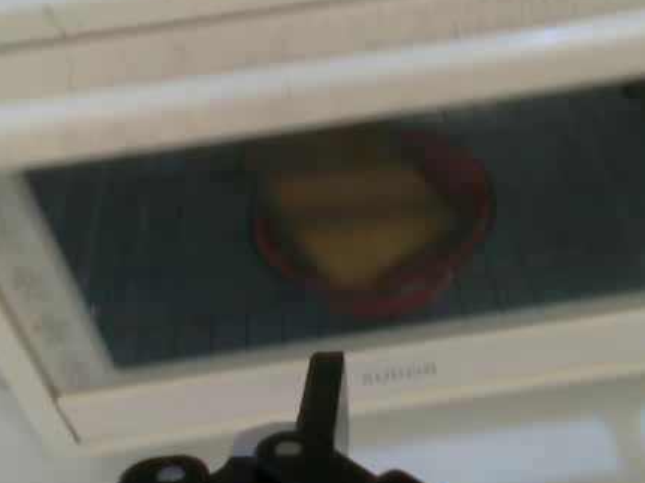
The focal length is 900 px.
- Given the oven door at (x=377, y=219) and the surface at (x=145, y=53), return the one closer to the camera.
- The surface at (x=145, y=53) is the nearer one.
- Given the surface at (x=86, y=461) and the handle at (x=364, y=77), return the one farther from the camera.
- My answer is the surface at (x=86, y=461).
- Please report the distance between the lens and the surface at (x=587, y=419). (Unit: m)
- It's 0.531 m away.
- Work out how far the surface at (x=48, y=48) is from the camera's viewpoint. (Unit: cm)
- About 37.6 cm from the camera.
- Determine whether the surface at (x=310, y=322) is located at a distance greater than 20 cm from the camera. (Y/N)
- Y
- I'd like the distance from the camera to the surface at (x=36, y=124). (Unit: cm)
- I'd say 34.4 cm.
